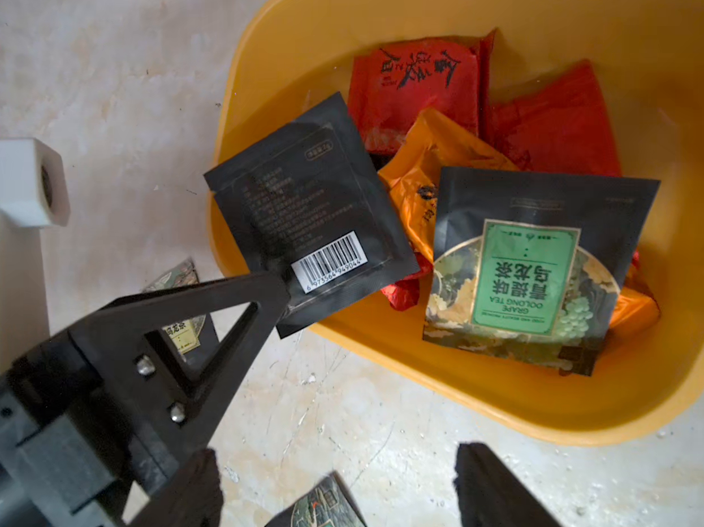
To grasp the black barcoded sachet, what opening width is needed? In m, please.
0.080 m.
